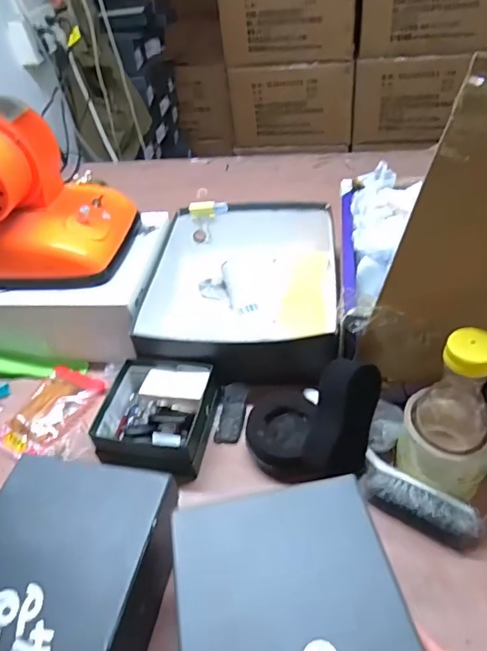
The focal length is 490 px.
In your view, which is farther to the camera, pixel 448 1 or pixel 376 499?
pixel 448 1

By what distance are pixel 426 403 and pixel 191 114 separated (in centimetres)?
193.4

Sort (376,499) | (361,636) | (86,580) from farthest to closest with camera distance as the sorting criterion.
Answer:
(376,499) → (86,580) → (361,636)

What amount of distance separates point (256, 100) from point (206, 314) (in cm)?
152.4

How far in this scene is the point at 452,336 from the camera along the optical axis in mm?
404

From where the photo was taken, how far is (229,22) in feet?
5.942

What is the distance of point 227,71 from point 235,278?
1469mm

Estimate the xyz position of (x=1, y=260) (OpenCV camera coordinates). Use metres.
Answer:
(-0.328, -0.088, 0.658)

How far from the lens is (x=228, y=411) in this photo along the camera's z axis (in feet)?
1.984

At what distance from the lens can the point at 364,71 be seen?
1.816m

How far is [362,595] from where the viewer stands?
1.125 ft

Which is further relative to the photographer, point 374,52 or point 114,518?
point 374,52

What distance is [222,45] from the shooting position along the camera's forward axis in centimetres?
186.7

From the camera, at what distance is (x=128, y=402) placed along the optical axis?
61.7 cm

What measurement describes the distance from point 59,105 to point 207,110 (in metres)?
0.975

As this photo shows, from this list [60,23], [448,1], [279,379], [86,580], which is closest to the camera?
[86,580]

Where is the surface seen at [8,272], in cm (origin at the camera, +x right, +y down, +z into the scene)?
(-32.0, -7.1, 66.2)

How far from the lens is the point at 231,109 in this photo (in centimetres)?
201.2

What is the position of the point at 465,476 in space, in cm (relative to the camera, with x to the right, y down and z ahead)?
(21.1, 14.3, 46.1)

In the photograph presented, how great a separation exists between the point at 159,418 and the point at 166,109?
1599 mm

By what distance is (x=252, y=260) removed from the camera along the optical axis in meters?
0.817

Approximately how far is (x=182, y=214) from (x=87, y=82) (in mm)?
699

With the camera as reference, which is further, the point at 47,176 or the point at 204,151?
the point at 204,151
